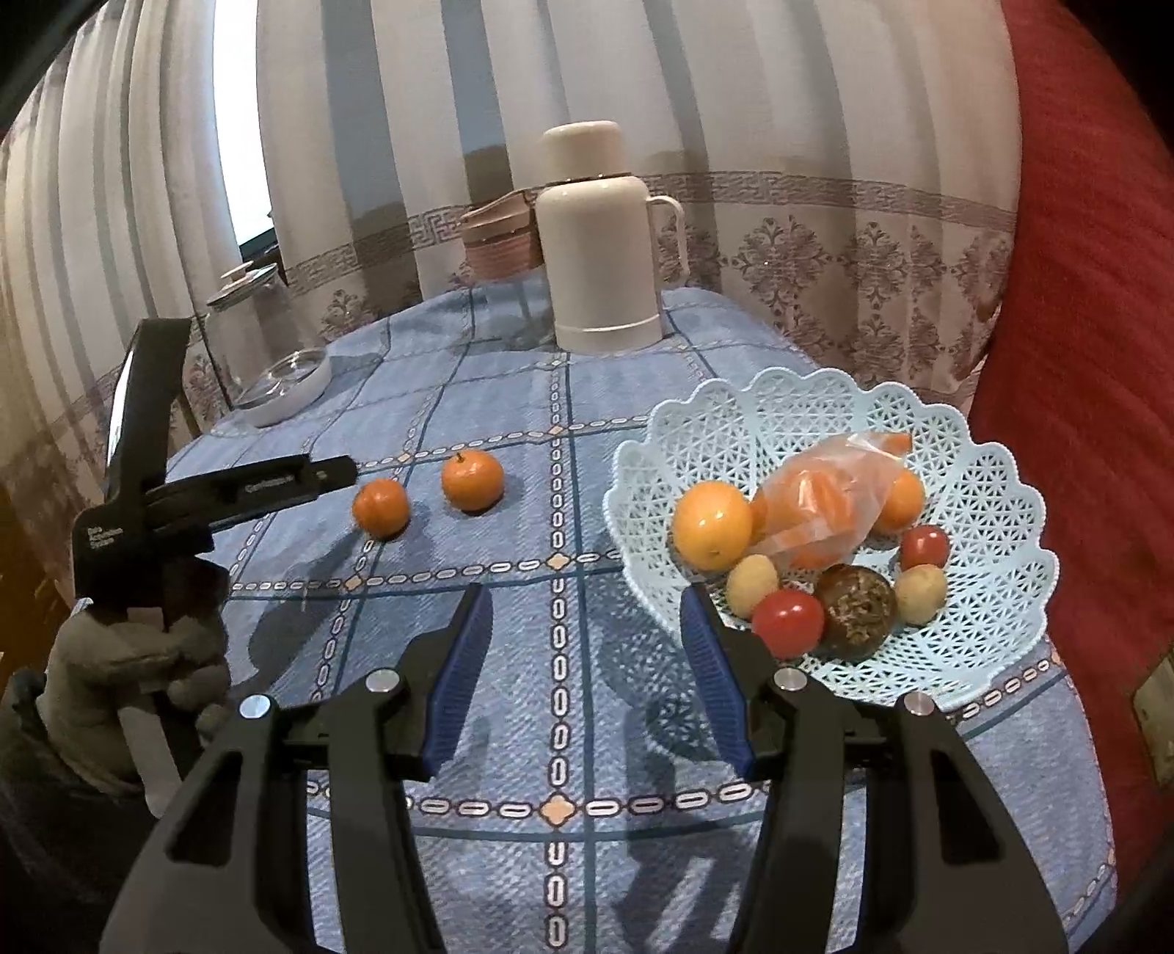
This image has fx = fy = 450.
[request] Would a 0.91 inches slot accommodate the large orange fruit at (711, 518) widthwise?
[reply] No.
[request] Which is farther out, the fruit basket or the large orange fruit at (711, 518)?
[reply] The fruit basket is further away.
